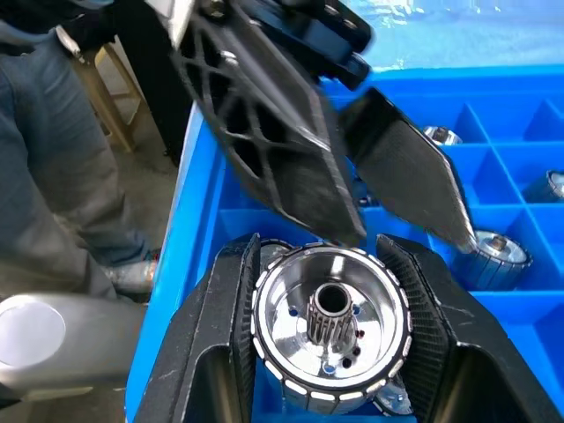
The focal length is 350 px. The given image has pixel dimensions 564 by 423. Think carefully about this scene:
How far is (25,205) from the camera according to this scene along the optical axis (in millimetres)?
531

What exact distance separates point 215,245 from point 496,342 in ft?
0.448

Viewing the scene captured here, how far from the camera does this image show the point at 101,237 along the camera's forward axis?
2.775ft

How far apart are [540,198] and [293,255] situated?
0.194 metres

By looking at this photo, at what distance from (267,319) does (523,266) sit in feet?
0.512

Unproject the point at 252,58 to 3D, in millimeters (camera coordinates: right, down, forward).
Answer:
(-7, -38, 83)

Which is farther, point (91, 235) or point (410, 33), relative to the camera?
point (91, 235)

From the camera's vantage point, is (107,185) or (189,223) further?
(107,185)

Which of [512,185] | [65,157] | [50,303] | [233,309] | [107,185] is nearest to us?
[233,309]

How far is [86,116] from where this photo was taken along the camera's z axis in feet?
2.099

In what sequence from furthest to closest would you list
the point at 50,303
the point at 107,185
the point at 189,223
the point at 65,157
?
the point at 107,185
the point at 65,157
the point at 50,303
the point at 189,223

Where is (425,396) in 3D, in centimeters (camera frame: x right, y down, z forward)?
(2.8, 3.5, 6.7)

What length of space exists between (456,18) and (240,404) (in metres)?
0.519

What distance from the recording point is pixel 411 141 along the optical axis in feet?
0.393

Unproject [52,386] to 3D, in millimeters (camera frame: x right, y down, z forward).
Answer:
(-202, 151, 304)

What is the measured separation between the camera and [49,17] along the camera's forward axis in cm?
20.7

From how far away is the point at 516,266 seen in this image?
0.560 ft

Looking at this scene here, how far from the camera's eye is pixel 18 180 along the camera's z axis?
507 millimetres

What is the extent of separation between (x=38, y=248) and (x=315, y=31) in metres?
0.650

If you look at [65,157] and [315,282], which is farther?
[65,157]

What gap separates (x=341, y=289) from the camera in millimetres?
74

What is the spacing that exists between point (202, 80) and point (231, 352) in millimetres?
69

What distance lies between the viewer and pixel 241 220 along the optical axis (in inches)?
7.55
